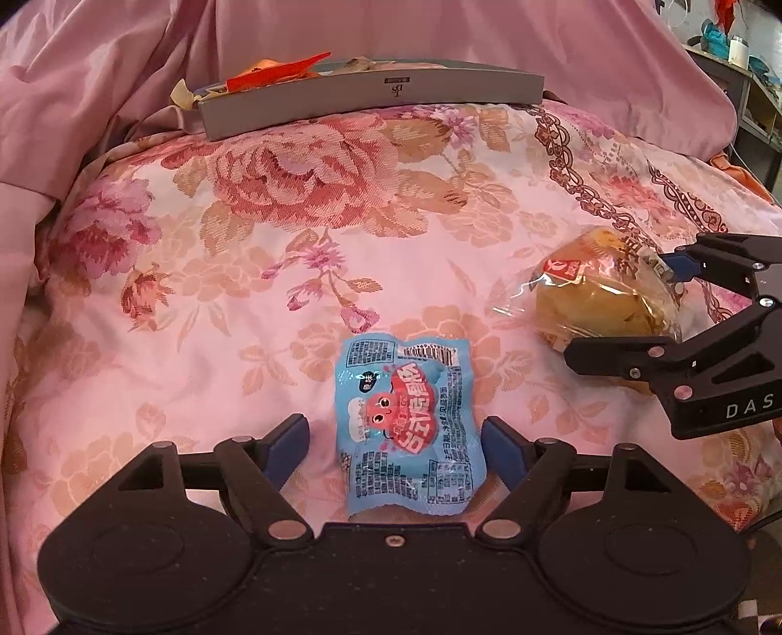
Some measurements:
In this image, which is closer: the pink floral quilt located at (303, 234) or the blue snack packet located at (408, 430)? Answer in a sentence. Of the blue snack packet located at (408, 430) and the pink floral quilt located at (303, 234), the one nearer the lens is the blue snack packet.
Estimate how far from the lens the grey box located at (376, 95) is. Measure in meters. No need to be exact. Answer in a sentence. The estimated depth of the grey box located at (376, 95) from the camera is 0.26 m.
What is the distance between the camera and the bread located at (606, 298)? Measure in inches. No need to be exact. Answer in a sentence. The camera is separated from the bread located at (606, 298) by 5 in.
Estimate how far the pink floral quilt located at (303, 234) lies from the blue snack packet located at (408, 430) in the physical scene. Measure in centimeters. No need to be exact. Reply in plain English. Straight-line distance, the blue snack packet located at (408, 430) to the pink floral quilt located at (303, 234): 16 cm.
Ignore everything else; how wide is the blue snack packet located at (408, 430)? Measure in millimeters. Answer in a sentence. Width-wise, the blue snack packet located at (408, 430) comes in at 57 mm.
